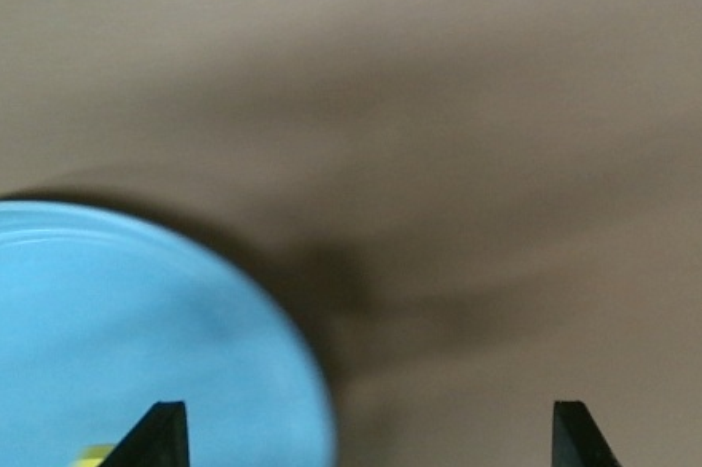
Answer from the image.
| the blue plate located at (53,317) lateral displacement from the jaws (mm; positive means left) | 122 |
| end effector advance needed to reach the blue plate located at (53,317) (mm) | 62 |
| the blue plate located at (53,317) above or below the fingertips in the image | above |
